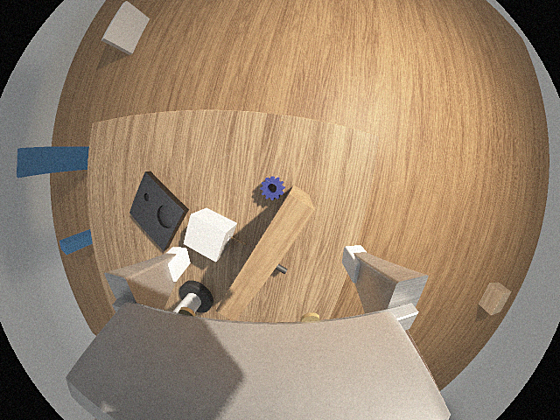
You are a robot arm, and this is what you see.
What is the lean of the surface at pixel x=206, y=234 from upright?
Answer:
90 degrees
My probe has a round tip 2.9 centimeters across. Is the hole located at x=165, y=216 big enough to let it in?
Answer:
yep
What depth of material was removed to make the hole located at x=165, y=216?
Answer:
0.9 centimeters
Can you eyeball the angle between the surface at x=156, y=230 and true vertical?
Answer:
90 degrees
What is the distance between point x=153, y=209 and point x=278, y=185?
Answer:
28.4 centimeters
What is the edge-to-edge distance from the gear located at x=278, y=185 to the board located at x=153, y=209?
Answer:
16.4 centimeters
